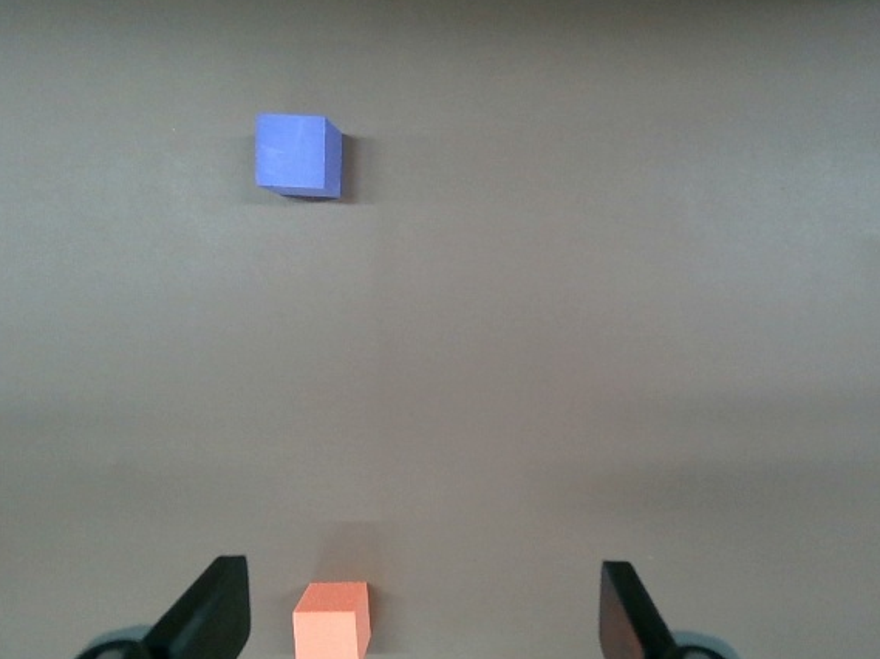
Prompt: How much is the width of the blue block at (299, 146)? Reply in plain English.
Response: The width of the blue block at (299, 146) is 0.073 m.

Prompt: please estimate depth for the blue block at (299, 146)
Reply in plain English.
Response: Along the camera's viewing axis, the blue block at (299, 146) is 0.507 m out.

